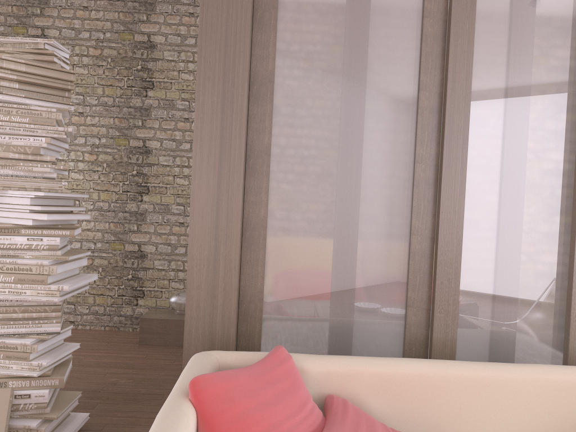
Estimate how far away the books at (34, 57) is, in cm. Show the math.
Opposite edges: (0, 51), (68, 61)
Actual span ≈ 36.5 cm
Apparent span = √((68 − 0)² + (61 − 51)²) = 69 px
Focal length ≈ 500 px
Depth = focal length × actual span ÷ apparent span = 500 × 36.5 ÷ 69 = 264.5 cm
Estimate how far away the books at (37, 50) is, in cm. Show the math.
Opposite edges: (0, 45), (68, 54)
Actual span ≈ 36.4 cm
Apparent span = √((68 − 0)² + (54 − 45)²) = 69 px
Depth = focal length × actual span ÷ apparent span = 500 × 36.4 ÷ 69 = 263.8 cm
